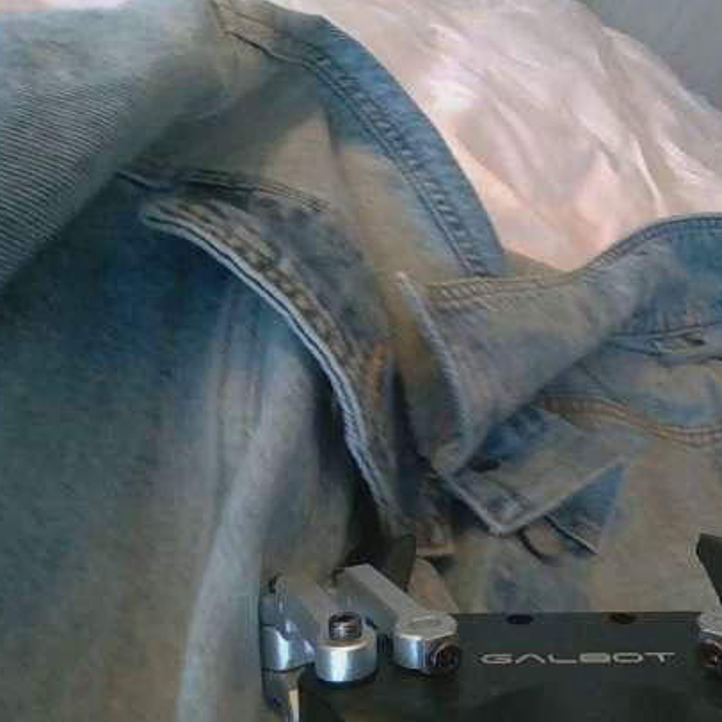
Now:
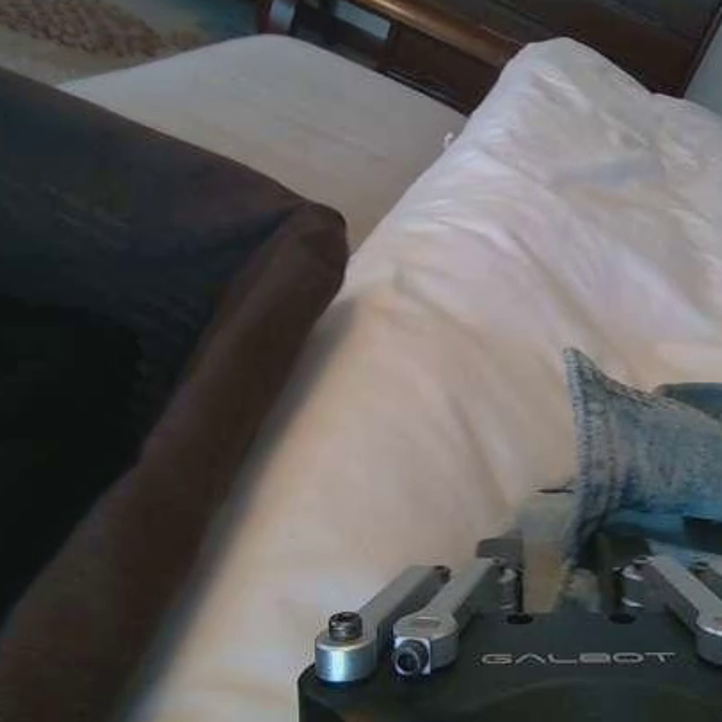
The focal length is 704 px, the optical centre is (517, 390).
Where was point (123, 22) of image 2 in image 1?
out of view
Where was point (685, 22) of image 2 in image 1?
out of view
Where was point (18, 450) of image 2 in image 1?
out of view
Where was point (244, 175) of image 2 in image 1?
out of view
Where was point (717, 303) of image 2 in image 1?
[424, 84]
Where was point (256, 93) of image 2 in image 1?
out of view
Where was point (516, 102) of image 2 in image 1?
out of view
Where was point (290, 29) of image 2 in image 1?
out of view
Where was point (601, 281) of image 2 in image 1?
hidden
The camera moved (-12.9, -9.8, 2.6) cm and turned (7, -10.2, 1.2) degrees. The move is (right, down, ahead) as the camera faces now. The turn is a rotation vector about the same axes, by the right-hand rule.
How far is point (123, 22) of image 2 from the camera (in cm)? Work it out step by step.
Same point in image 1: out of view, so can't triangulate
Depth ≈ 226.8 cm
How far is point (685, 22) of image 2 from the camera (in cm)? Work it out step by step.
Same point in image 1: out of view, so can't triangulate
Depth ≈ 259.9 cm
